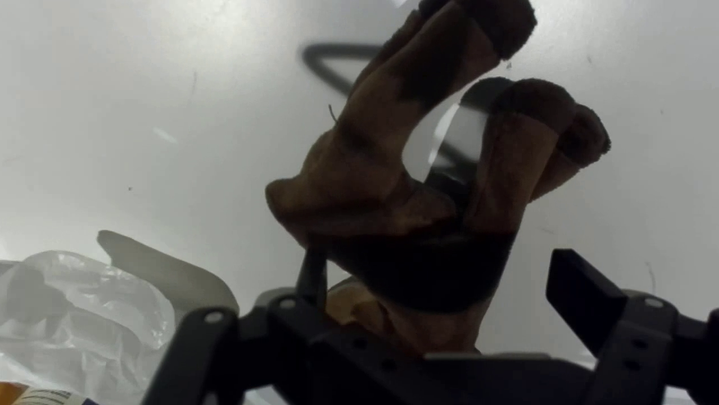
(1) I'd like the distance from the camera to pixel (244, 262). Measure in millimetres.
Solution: 234
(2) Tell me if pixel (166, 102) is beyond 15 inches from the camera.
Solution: No
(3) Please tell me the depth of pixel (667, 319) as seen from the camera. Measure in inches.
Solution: 4.3
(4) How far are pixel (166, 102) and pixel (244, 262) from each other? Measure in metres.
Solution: 0.093
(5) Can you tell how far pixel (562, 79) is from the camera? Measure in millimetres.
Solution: 189
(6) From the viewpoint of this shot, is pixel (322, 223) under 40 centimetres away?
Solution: Yes
